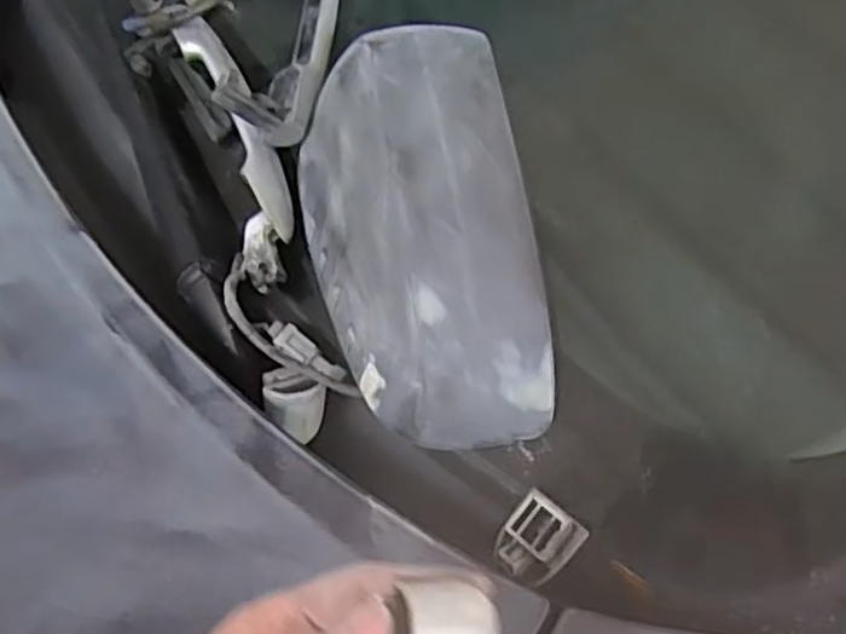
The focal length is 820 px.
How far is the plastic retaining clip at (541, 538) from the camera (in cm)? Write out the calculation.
Edges: (562, 508), (508, 575)
True size ≈ 4.3 cm
Size in pixels = sqrt((562 - 508)^2 + (575 - 508)^2) = 86 px
Distance = focal length * true size / size in pixels = 820 * 4.3 / 86 = 41.0 cm
